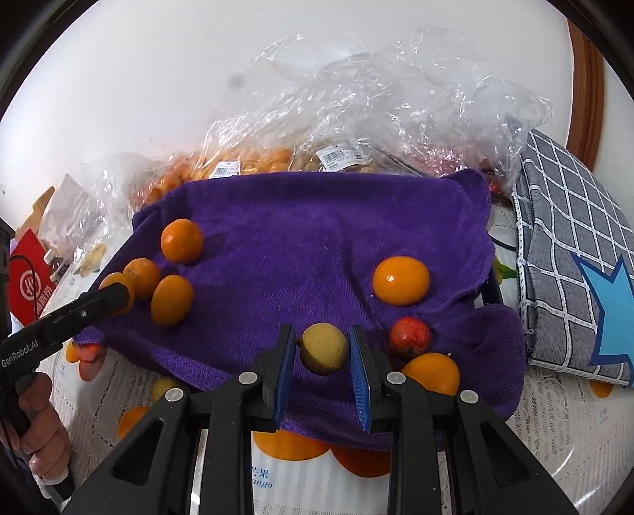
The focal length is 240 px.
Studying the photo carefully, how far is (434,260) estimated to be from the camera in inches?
6.86

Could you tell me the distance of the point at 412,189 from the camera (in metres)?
0.208

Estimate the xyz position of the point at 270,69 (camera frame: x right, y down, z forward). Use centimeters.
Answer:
(-7.5, -29.3, 26.3)

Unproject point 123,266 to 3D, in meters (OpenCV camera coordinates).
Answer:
(-0.204, -0.004, 0.190)

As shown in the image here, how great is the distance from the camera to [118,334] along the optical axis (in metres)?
0.120

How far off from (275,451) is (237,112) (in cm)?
40.5

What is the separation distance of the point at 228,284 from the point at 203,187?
15.4 cm

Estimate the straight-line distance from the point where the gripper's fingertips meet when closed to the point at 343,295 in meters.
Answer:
0.038

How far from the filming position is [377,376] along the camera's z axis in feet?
0.271

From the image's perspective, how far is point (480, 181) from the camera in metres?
0.185

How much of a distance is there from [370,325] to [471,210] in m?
0.128

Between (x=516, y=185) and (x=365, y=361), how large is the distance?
240 millimetres

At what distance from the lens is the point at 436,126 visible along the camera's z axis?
21.8 centimetres

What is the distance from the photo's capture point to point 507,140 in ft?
0.537

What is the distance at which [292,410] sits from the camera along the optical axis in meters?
0.092

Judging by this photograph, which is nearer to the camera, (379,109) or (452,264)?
(452,264)

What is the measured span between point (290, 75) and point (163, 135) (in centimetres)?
29.6

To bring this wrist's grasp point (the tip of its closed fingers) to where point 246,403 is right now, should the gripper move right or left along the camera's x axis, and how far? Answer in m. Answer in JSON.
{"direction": "left", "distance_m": 0.026}

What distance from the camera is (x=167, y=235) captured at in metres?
0.185

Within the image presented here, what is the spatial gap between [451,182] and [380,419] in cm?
21.3

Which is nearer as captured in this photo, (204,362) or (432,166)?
(204,362)

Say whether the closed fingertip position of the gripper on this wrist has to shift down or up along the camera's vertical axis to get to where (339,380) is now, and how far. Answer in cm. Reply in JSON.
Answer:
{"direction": "down", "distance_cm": 2.4}

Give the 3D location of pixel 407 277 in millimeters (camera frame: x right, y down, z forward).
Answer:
(51, 5, 139)

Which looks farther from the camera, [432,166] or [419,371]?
[432,166]

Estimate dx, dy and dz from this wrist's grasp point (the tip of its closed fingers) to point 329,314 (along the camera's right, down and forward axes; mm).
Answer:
(4, -8, 26)

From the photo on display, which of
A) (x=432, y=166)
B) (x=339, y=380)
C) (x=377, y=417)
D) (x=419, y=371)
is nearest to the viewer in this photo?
(x=377, y=417)

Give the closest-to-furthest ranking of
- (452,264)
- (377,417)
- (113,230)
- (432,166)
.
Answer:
1. (377,417)
2. (452,264)
3. (432,166)
4. (113,230)
